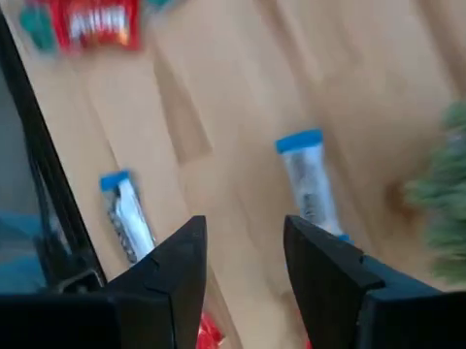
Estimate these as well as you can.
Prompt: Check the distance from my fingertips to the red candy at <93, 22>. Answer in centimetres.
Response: 23.4

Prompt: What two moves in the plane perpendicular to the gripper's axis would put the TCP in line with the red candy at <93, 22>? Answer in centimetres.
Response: left: 11.5 and up: 8.2

